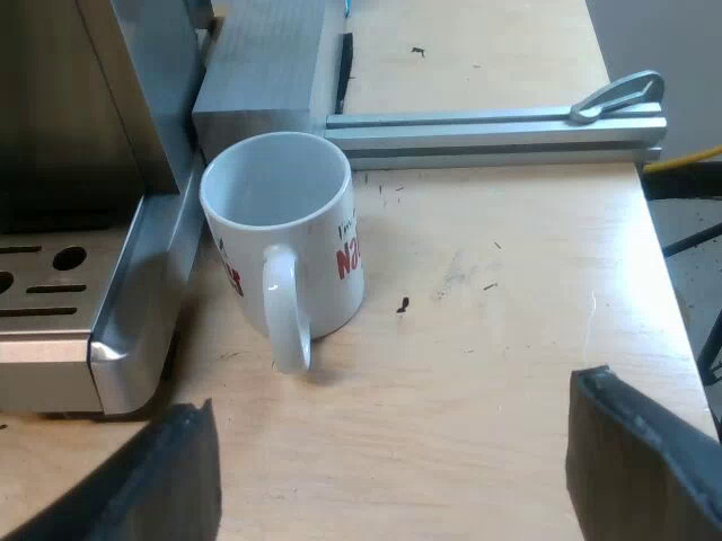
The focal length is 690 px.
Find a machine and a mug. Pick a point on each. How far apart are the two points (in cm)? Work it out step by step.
Machine: pixel (123, 327), depth ≈ 36.2 cm
Mug: pixel (323, 265), depth ≈ 37.2 cm
Offset in the image plane ≈ 10.8 cm
Depth offset = 37.2 - 36.2 = 1.0 cm
Straight-line distance = sqrt(offset in the image plane^2 + depth offset^2) = sqrt(10.8^2 + 1.0^2) = 10.8 cm
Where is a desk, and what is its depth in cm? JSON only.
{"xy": [498, 337], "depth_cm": 40.5}
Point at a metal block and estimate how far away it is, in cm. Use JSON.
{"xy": [260, 68], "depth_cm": 47.0}
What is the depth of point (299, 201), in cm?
42.2
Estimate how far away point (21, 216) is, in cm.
42.1
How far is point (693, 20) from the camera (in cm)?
127.8
